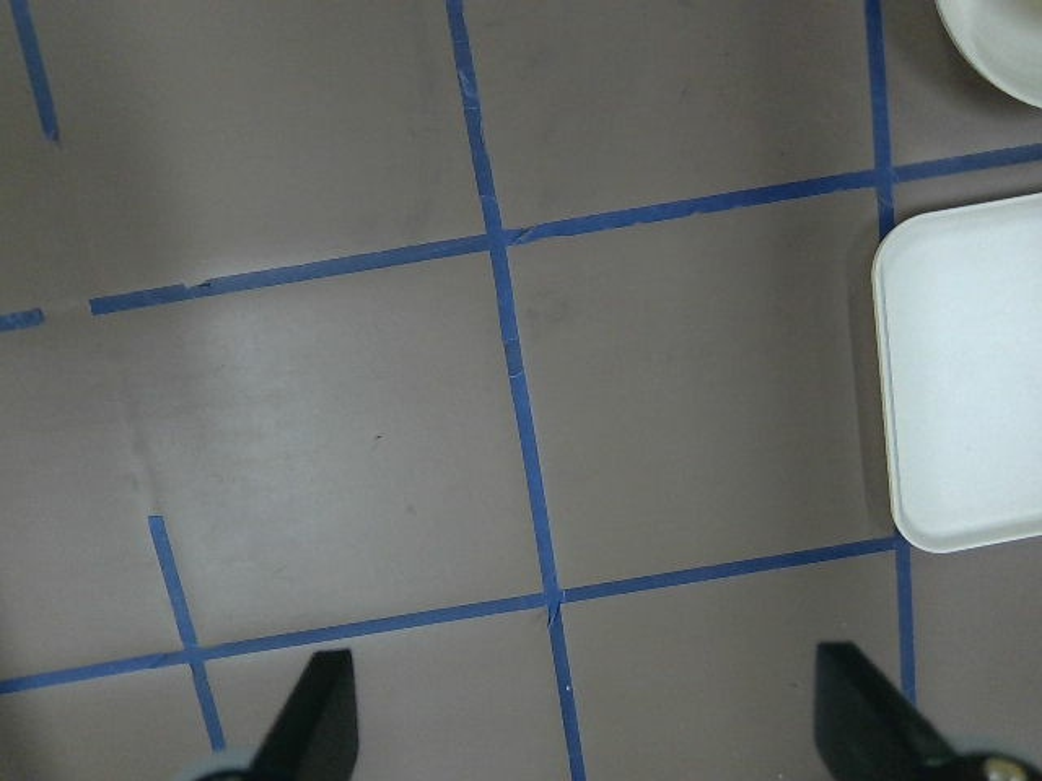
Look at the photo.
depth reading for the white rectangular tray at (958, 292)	0.471 m
